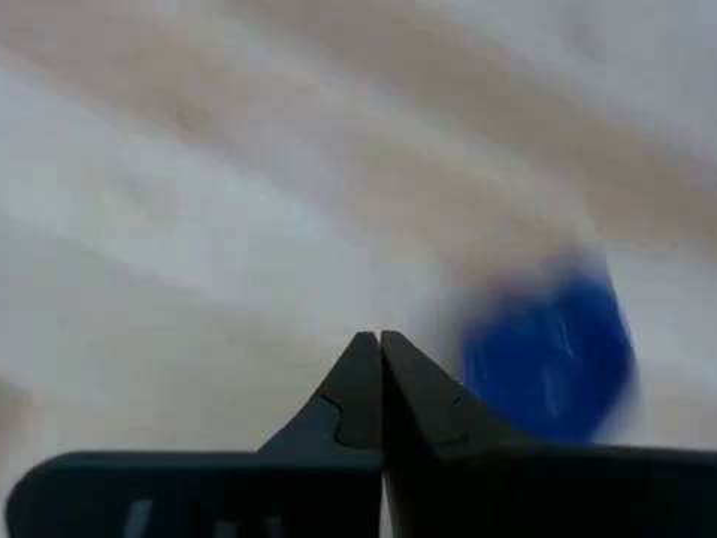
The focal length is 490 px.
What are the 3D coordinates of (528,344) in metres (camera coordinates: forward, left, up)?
(0.164, -0.056, -0.025)

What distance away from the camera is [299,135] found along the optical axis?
0.503 ft

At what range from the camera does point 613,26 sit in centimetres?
17.5

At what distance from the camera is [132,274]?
14.2cm

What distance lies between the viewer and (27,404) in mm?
135

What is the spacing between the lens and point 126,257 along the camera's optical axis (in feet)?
0.467

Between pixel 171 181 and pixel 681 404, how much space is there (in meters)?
0.186

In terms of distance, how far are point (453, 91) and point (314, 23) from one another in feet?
0.165

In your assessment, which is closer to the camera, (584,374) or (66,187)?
(66,187)

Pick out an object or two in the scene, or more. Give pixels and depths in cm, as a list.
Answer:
- dark blue cup [547,356]: 16.5 cm

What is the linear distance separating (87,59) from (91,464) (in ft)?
0.485

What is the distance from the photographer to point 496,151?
16.5 centimetres

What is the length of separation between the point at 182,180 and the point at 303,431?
0.107m

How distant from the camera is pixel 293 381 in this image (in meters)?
0.150

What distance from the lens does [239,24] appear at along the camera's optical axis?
151 millimetres

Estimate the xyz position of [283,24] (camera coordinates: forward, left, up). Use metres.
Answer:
(0.154, 0.024, 0.078)

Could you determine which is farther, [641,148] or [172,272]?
[641,148]

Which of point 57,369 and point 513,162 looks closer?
point 57,369
